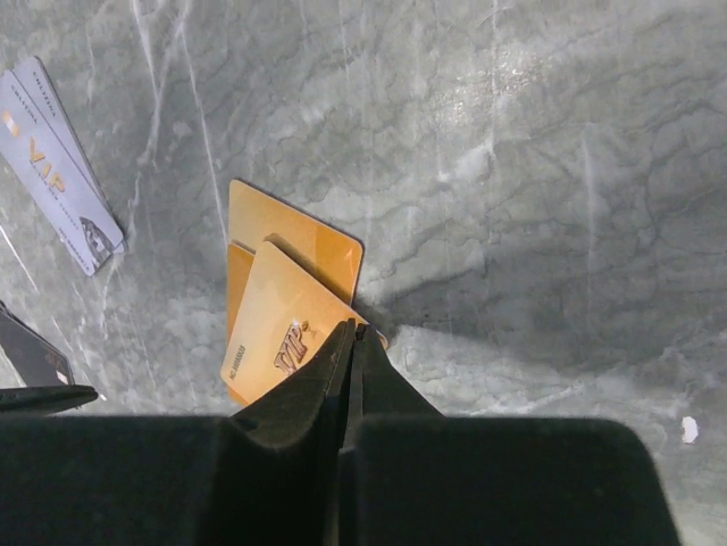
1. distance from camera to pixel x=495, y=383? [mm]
That's 145 millimeters.
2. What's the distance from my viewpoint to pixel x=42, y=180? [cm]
It's roughly 24 centimeters from the lens.
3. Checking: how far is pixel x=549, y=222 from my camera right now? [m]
About 0.12 meters from the camera.
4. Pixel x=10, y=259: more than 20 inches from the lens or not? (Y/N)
N
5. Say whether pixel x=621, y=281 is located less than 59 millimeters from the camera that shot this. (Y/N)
N
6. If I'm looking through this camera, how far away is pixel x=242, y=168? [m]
0.16 meters.
